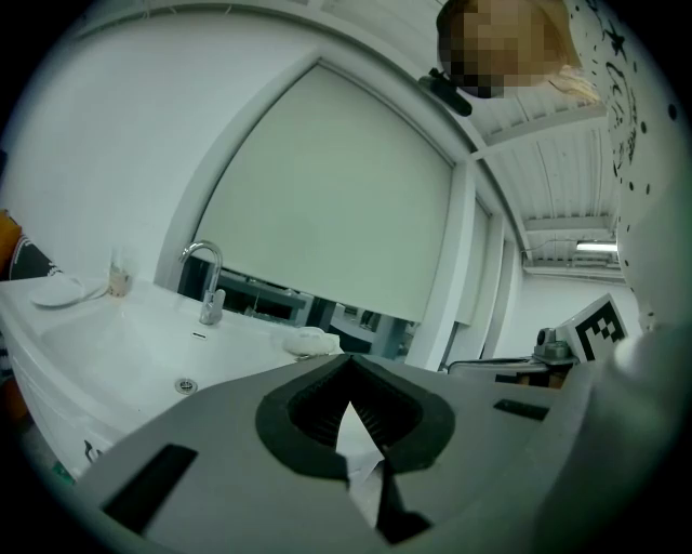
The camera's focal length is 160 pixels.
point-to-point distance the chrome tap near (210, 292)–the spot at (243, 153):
68.7 cm
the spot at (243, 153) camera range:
61.2 cm
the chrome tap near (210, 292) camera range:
41.7 cm
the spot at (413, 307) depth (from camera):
113.1 cm
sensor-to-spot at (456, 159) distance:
125.3 cm
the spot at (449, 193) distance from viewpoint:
126.6 cm
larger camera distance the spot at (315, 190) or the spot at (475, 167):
the spot at (475, 167)
